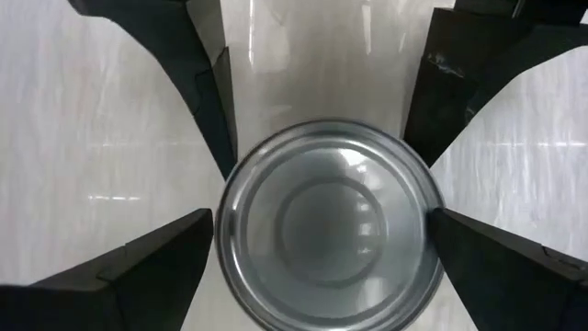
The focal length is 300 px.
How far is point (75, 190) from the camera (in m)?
0.143
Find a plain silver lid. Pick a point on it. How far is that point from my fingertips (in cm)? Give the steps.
Where the fingertips would meet: at (324, 221), depth ≈ 11.0 cm
Plain silver lid: at (332, 266), depth ≈ 10.2 cm
Forward = object depth - fingertip depth = 10.2 - 11.0 = -0.8 cm
Right of the fingertips ≈ 0.2 cm
Down from the fingertips ≈ 1.4 cm
Total distance = √(forward² + right² + down²) = √((-0.8)² + 0.2² + 1.4²) = 1.6 cm
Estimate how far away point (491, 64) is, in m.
0.090
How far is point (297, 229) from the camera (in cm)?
10.3
